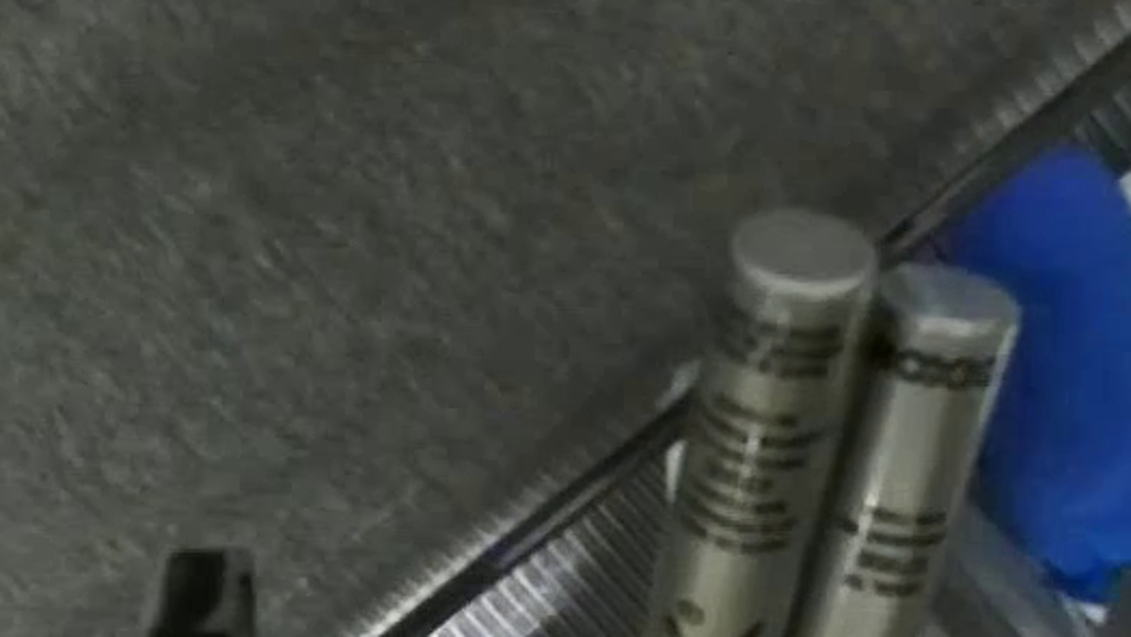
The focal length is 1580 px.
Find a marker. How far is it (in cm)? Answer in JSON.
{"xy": [946, 316], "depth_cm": 18.0}
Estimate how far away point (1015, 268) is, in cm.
20.3
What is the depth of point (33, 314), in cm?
23.9
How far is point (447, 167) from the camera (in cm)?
23.1
